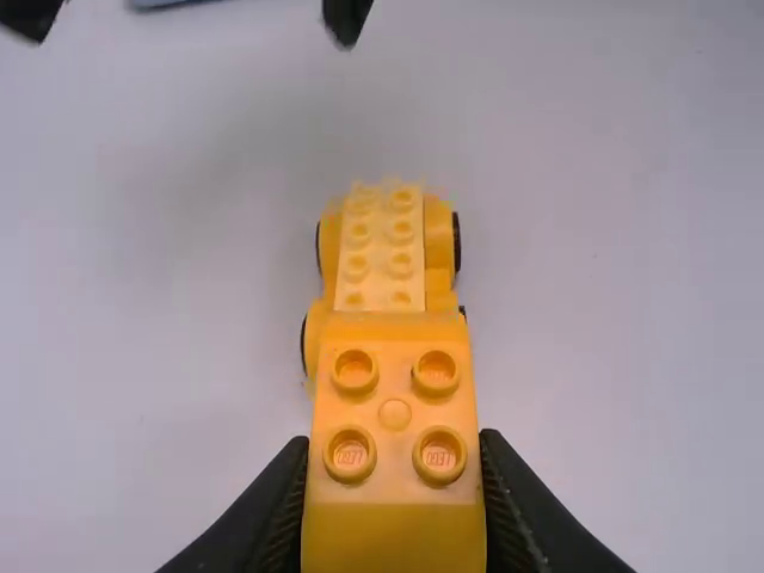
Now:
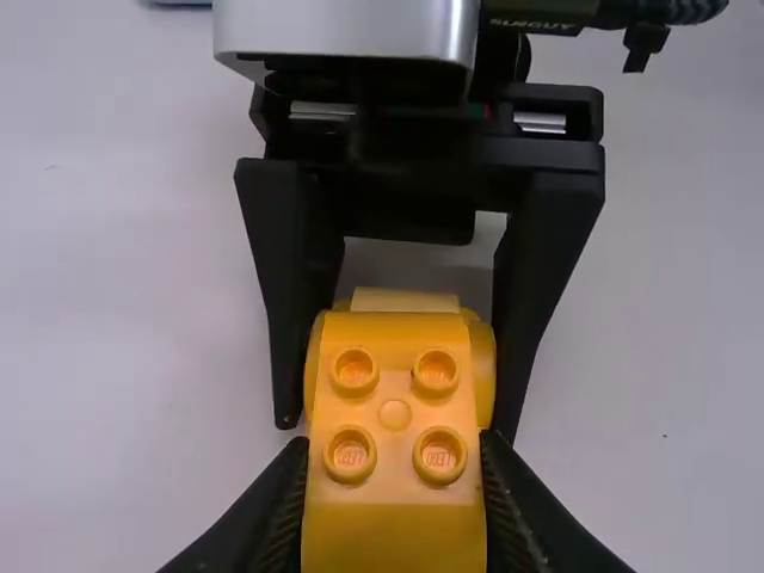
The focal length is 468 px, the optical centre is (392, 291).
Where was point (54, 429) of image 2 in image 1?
[152, 331]
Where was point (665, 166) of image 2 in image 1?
[594, 69]
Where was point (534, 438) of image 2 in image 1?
[500, 280]
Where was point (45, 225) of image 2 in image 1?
[103, 199]
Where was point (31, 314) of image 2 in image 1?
[112, 262]
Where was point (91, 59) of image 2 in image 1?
[100, 66]
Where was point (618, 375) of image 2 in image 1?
[561, 229]
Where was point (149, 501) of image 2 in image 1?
[231, 363]
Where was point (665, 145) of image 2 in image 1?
[594, 51]
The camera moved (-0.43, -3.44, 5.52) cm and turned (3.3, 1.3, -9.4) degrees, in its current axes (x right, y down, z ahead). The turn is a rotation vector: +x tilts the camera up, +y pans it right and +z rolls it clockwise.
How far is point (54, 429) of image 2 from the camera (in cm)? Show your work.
Match in image 1: (152, 331)
Lens distortion: small
With the camera's turn undone = (152, 331) rotated by (-3.3, -1.3, 9.4) degrees = (132, 317)
Parallax in y = 317 - 429 = -112 px
Pixels from centre = 317 - 291 = 26 px
Depth = (focal length * move down - pixels from centre * move ahead) / parallax = (468 * (-3.44) - 26 * 5.52) / (-112) = (-1609.92 - 143.52) / (-112) = -1753.44 / (-112) = 15.7 cm
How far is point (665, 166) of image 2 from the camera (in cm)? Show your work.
Match in image 1: (594, 69)
Lens distortion: small
With the camera's turn undone = (594, 69) rotated by (-3.3, -1.3, 9.4) degrees = (607, 137)
Parallax in x = 607 - 665 = -58 px
Pixels from centre = 607 - 392 = 215 px
Depth = (focal length * move right - pixels from centre * move ahead) / parallax = (468 * (-0.43) - 215 * 5.52) / (-58) = (-201.24 - 1186.8) / (-58) = -1388.04 / (-58) = 23.9 cm
